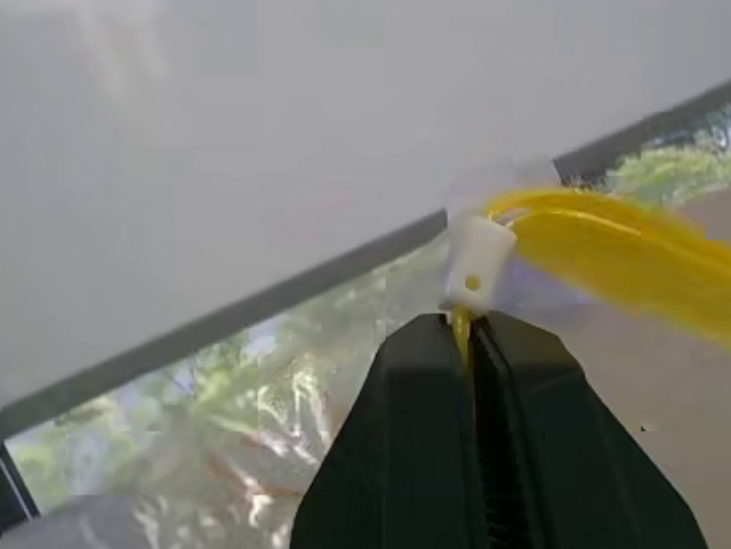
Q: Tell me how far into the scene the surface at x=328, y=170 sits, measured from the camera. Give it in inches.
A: Somewhere near 29.4 in.
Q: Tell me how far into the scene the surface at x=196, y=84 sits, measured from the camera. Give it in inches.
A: Somewhere near 27.4 in.
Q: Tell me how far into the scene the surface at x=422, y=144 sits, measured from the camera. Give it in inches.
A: Somewhere near 30.8 in.
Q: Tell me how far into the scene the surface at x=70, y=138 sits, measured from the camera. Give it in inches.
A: Somewhere near 25.9 in.
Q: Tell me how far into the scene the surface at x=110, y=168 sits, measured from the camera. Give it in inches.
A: Somewhere near 26.4 in.
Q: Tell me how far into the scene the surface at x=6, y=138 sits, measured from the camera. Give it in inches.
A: Somewhere near 25.2 in.
